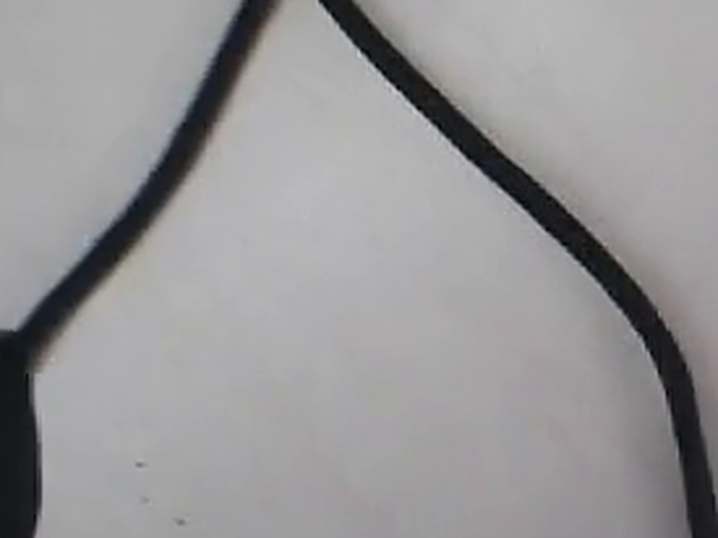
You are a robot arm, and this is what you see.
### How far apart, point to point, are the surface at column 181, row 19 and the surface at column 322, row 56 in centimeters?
3.6 centimeters

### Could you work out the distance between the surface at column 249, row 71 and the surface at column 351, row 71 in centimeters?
2.5 centimeters

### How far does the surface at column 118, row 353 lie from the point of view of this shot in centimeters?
33.0 centimeters

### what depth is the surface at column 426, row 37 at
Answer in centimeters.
30.5 centimeters

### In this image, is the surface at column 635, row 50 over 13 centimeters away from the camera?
Yes

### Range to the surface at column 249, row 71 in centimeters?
31.6 centimeters

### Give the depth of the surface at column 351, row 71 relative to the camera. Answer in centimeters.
31.1 centimeters

